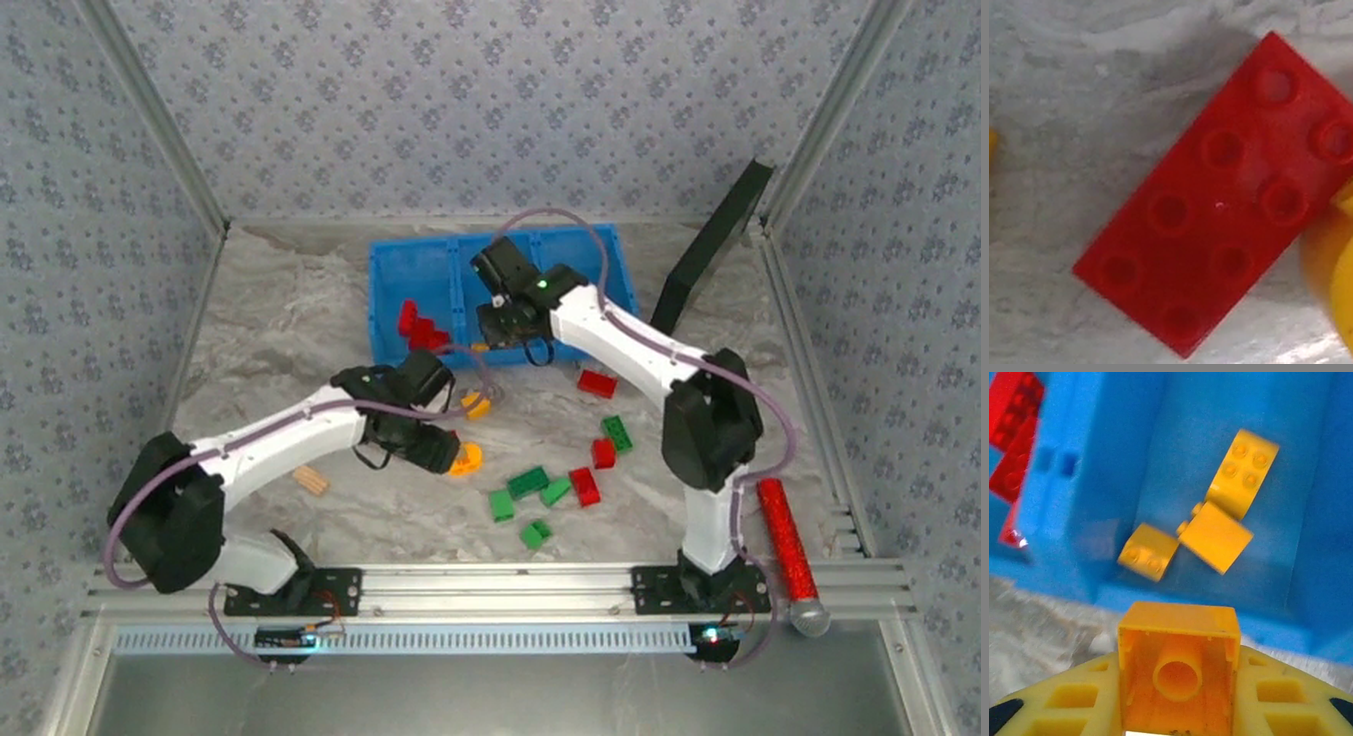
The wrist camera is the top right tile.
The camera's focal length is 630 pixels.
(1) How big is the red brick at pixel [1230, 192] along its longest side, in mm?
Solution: 63mm
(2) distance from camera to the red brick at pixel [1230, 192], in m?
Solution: 0.126m
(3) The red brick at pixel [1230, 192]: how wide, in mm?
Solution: 31mm
